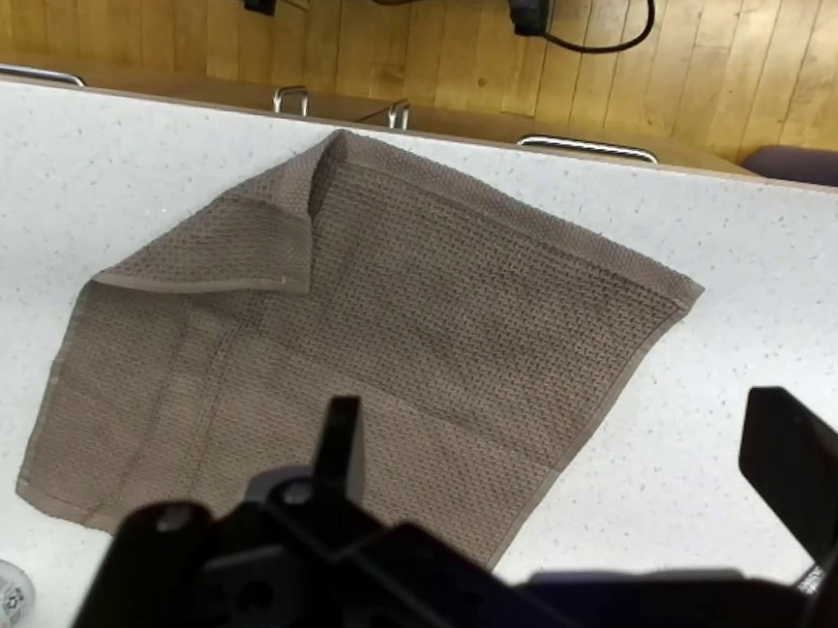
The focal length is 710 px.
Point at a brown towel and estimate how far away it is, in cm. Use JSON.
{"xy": [364, 279], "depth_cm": 44.3}
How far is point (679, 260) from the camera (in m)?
0.42
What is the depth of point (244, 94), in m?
1.09
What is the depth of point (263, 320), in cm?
46.2
